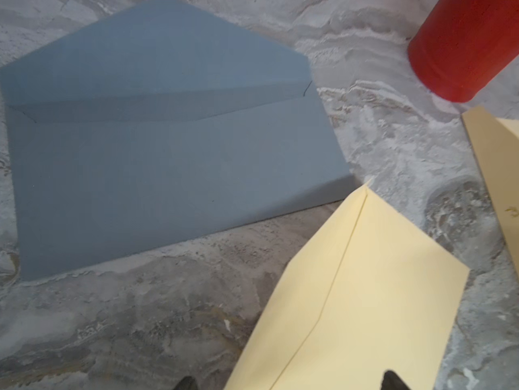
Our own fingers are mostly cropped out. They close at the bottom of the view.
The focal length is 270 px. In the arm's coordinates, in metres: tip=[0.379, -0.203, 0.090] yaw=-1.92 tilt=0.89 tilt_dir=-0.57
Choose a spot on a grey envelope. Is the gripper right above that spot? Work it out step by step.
Grey envelope: pixel (162, 152)
Going straight down, the gripper lands at: (259, 371)
Gap right in the picture ≈ -0.073 m
Gap up in the picture ≈ 0.127 m
Picture right, in the arm's axes = (cos(yaw), sin(yaw)) = (cos(-1.92), sin(-1.92)) = (-0.342, -0.940)
Picture up, in the arm's axes = (-sin(yaw), cos(yaw)) = (0.940, -0.342)
Move = gap right × picture right + gap up × picture up = -0.073 × (-0.342, -0.940) + 0.127 × (0.940, -0.342) = (0.144, 0.025) m
Target = tip + move = (0.379, -0.203) + (0.144, 0.025) = (0.523, -0.178) m
Distance to move = √(0.144² + 0.025²) = 0.146 m
Lined up (within 0.02 m)? 0.146 ≥ 0.02, so no
